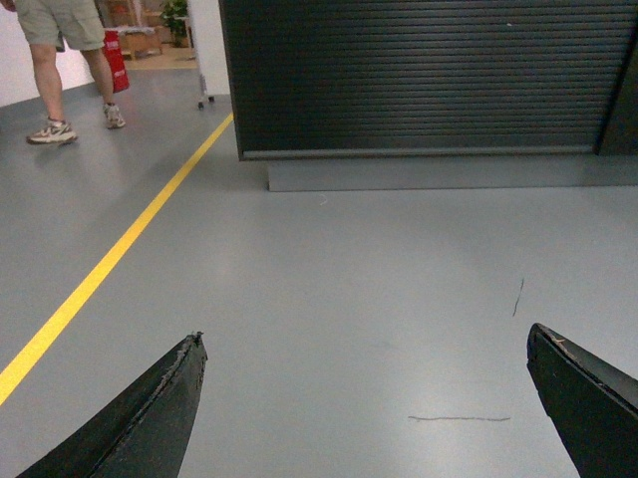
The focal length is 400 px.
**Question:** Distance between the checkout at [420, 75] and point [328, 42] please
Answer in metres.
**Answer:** 0.33 m.

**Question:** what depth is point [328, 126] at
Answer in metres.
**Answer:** 1.46 m.

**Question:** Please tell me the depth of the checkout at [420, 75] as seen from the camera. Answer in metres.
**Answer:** 1.37 m.

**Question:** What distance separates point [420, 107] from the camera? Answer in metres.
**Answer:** 1.42 m.

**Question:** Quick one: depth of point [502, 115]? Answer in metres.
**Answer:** 1.44 m.

